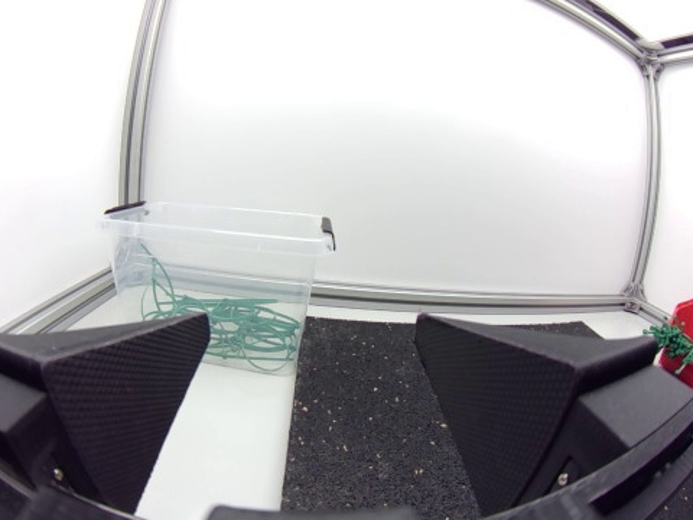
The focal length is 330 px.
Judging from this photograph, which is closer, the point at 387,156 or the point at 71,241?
the point at 71,241

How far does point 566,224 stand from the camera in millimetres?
666

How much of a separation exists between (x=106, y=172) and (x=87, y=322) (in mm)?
281

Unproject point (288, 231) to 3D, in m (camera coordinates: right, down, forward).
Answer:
(-0.087, -0.042, 0.483)

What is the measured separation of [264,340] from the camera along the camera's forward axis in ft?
1.176

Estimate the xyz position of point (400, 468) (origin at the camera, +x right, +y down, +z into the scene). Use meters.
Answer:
(0.051, 0.182, 0.241)

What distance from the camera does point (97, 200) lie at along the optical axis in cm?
45.2

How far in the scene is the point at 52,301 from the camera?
13.15 inches

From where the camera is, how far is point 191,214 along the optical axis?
0.466 m

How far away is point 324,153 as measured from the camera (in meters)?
0.585

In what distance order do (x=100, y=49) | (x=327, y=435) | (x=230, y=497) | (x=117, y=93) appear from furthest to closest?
(x=117, y=93) → (x=100, y=49) → (x=327, y=435) → (x=230, y=497)

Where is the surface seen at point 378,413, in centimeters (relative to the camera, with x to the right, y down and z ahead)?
(3.7, 16.0, 31.5)

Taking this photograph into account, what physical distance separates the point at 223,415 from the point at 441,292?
0.490 metres

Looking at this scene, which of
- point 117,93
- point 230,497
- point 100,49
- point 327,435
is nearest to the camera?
point 230,497

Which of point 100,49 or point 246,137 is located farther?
point 246,137

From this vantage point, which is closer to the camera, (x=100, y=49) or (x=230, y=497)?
(x=230, y=497)

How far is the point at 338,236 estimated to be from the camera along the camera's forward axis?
2.065ft

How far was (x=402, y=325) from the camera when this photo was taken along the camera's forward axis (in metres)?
0.531

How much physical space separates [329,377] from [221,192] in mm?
411

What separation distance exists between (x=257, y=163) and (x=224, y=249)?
1.042ft

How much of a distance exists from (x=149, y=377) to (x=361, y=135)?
1.914 feet

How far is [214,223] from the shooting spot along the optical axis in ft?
1.552

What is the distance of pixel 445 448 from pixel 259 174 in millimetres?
535
